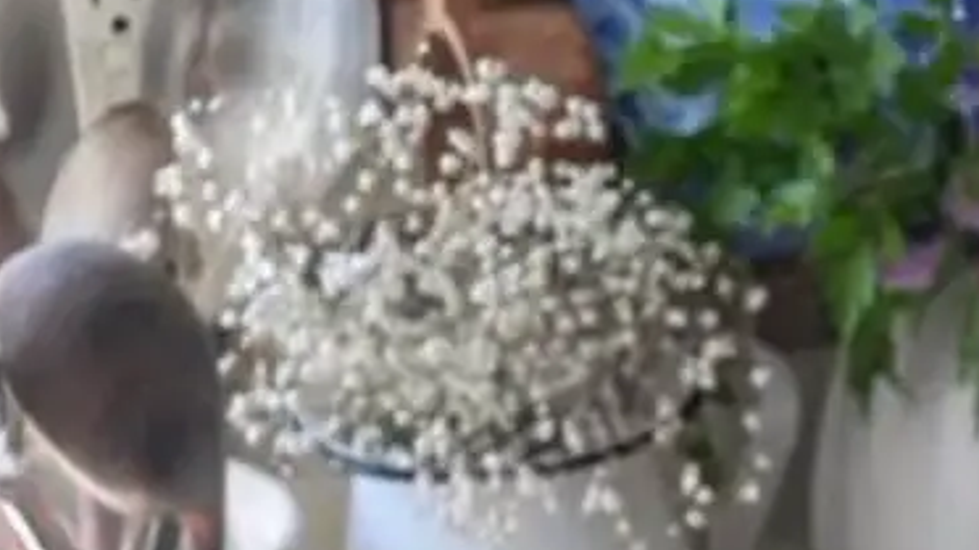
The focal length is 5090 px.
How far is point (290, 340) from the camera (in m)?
1.472
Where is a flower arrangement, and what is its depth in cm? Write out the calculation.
Position in the image: (464, 290)
Endpoints: (161, 188), (748, 393)
Apparent size = sqrt((748 - 161)^2 + (393 - 188)^2) = 622 px
Real size: about 18.2 cm
Distance from the camera = focal length * real size / apparent size = 5090 * 18.2 / 622 = 148.9 cm
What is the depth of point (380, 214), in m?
1.516
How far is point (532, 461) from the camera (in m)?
1.493
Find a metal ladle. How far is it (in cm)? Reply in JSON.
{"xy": [119, 385], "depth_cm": 142.0}
